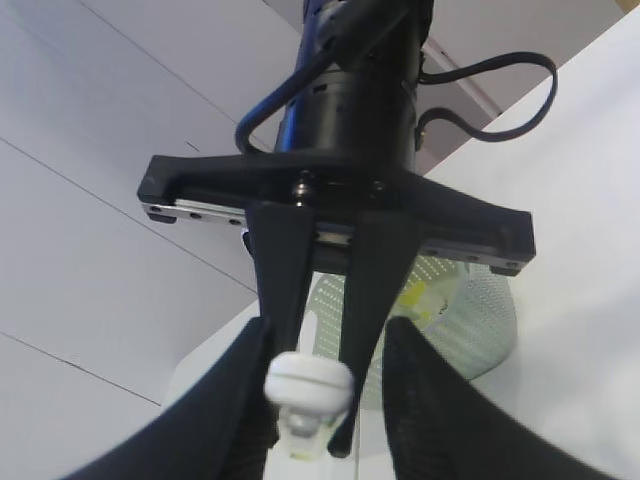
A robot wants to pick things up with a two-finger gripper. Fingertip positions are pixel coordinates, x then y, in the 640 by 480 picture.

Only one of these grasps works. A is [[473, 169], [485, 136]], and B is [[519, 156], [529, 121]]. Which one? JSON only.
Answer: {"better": "B", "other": "off_balance"}

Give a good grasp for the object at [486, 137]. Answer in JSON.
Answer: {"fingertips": [[503, 160], [508, 126]]}

